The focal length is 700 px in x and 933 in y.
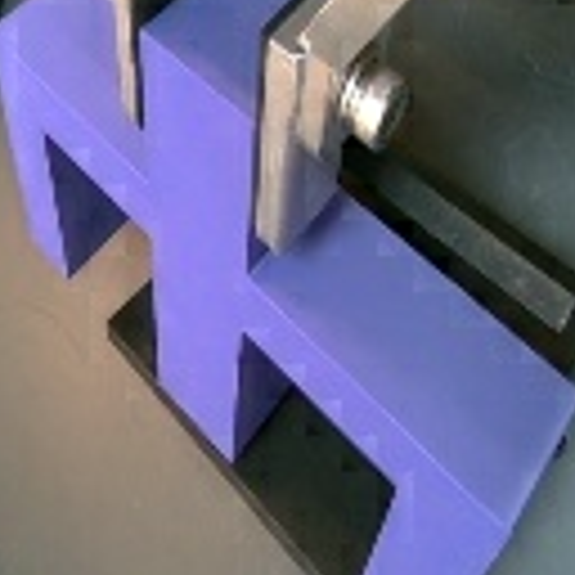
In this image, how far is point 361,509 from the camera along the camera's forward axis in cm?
20.5

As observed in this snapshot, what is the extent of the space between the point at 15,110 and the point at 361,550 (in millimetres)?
135

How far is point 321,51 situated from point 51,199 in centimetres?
12.1

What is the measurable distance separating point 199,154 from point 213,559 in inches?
5.98

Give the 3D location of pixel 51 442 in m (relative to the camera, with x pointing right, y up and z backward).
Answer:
(-0.106, -0.052, -0.303)

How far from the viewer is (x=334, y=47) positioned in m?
0.109

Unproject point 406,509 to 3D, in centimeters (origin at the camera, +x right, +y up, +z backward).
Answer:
(2.4, -3.5, -15.1)

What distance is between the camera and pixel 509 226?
0.199 m

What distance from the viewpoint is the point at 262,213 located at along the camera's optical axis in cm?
13.4

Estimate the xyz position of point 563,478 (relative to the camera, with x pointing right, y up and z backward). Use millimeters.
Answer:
(74, -39, -202)

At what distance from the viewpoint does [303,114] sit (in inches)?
4.58

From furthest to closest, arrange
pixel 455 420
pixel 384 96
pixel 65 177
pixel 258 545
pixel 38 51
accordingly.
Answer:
pixel 258 545
pixel 65 177
pixel 38 51
pixel 455 420
pixel 384 96

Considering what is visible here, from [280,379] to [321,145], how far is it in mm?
98

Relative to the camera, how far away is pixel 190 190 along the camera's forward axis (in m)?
0.150

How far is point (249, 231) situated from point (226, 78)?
24 millimetres

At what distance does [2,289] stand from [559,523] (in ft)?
0.799

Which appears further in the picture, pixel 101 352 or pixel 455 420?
pixel 101 352

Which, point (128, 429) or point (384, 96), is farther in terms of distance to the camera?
point (128, 429)

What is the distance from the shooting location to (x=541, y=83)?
204 millimetres

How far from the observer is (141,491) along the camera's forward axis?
276 mm

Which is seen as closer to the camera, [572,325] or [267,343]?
[267,343]

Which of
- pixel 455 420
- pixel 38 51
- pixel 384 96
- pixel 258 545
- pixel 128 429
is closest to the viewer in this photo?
pixel 384 96

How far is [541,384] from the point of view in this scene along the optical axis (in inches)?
5.79
